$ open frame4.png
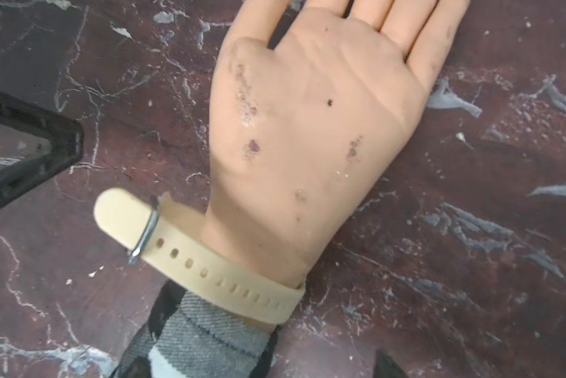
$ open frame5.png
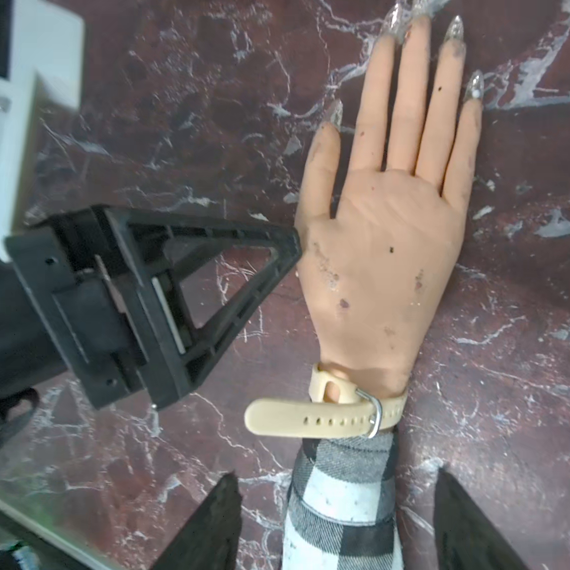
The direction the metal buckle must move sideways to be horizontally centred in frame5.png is left.
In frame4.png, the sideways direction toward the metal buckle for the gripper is left.
